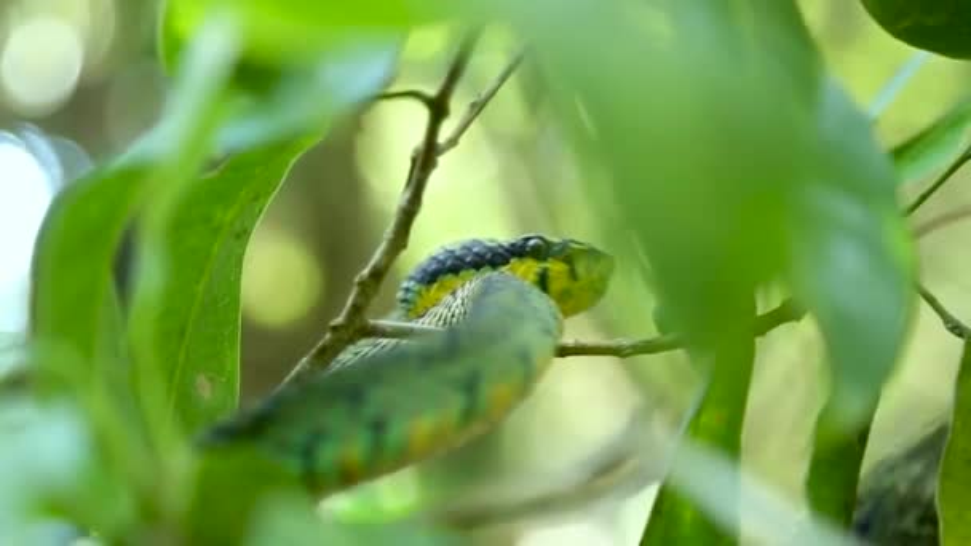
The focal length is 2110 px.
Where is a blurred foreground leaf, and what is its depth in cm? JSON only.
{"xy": [210, 281], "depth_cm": 53.9}
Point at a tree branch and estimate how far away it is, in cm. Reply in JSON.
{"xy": [609, 345], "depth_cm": 57.0}
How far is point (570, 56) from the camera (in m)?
0.32
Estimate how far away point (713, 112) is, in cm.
32.0
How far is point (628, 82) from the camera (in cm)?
31.5
